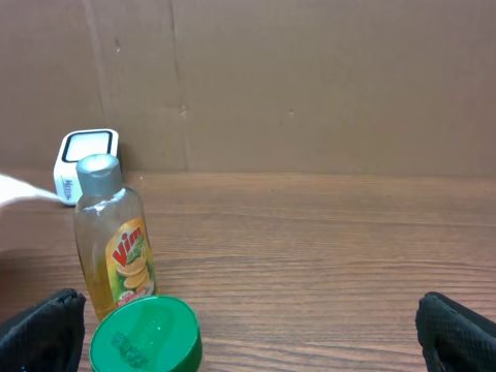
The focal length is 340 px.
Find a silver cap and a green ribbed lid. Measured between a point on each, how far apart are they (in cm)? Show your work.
Silver cap: at (98, 166), depth ≈ 25.2 cm
Green ribbed lid: at (147, 337), depth ≈ 20.6 cm
Gap across the image ≈ 12.0 cm
Depth gap = 25.2 - 20.6 = 4.6 cm
Total distance = √(gap across the image² + depth gap²) = √(12.0² + 4.6²) = 12.9 cm
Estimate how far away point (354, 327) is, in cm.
31.3
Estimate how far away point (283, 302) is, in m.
0.342
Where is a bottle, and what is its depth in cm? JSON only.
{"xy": [110, 221], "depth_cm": 26.2}
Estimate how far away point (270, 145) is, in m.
0.616
